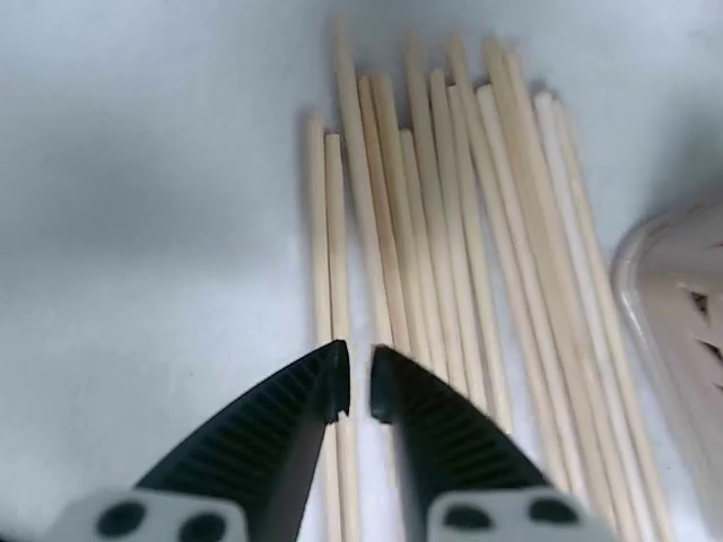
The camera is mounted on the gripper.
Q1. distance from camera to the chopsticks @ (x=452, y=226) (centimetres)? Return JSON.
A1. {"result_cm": 16.1}

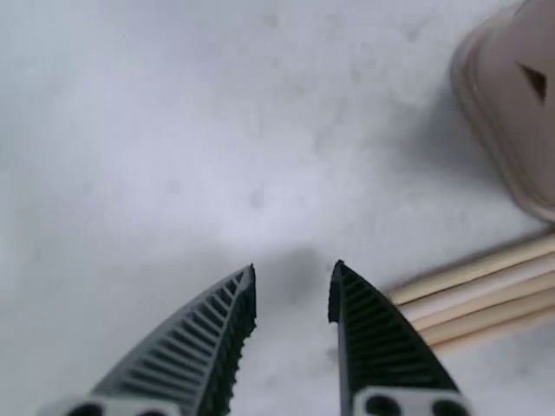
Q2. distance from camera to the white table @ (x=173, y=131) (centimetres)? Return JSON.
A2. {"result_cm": 13.1}

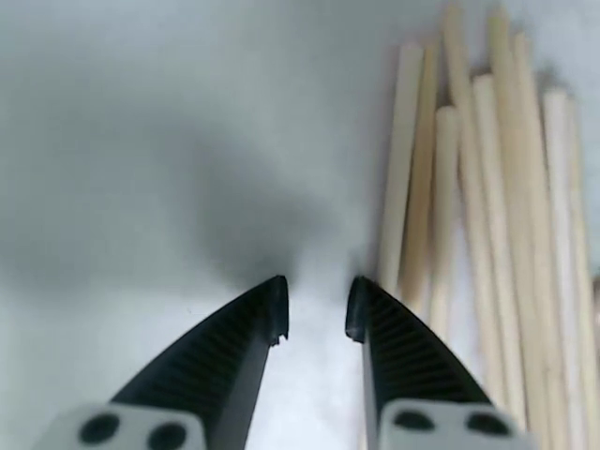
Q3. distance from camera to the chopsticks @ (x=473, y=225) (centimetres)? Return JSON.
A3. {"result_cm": 12.5}

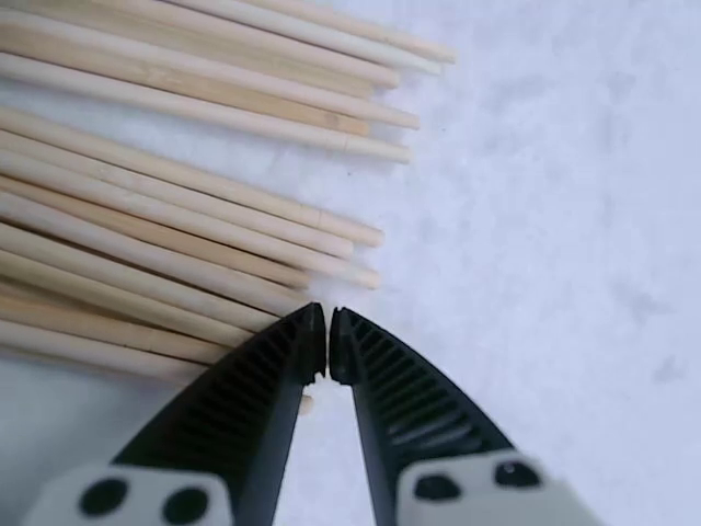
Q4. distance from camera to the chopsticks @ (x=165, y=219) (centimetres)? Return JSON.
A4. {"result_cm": 14.8}

